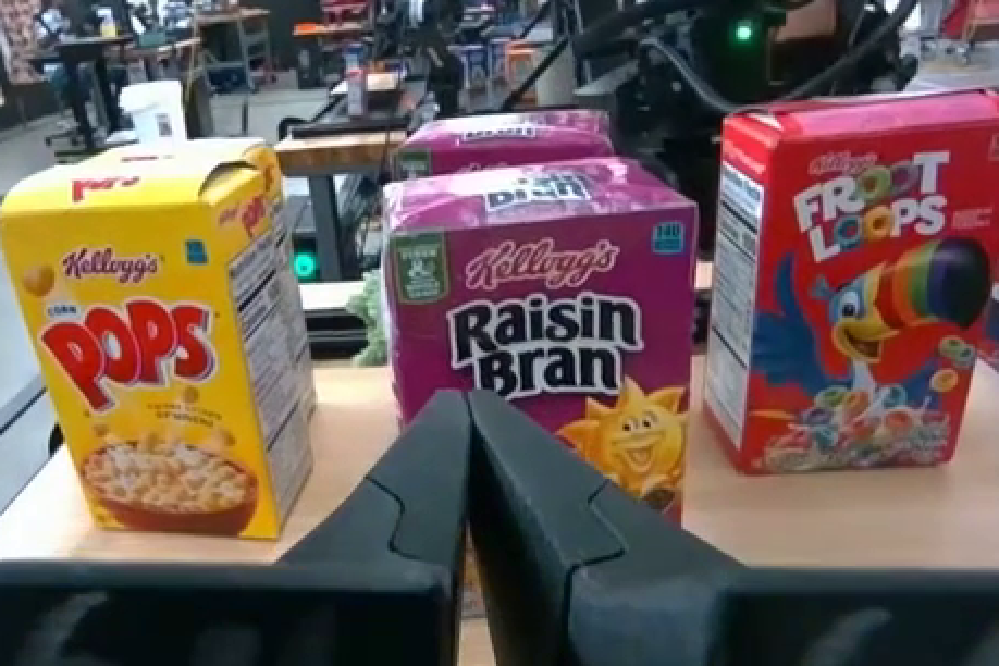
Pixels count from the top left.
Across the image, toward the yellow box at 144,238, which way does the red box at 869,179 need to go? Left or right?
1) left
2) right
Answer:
1
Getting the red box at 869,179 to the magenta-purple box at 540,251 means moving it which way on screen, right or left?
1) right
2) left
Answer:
2
